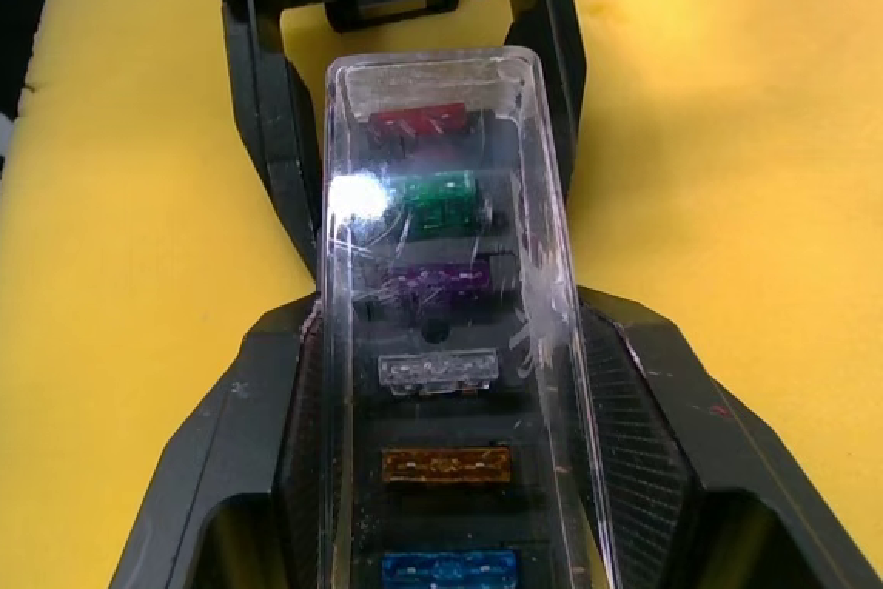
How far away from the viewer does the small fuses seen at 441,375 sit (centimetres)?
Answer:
8.5 centimetres
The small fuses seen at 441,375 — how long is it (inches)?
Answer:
0.7 inches
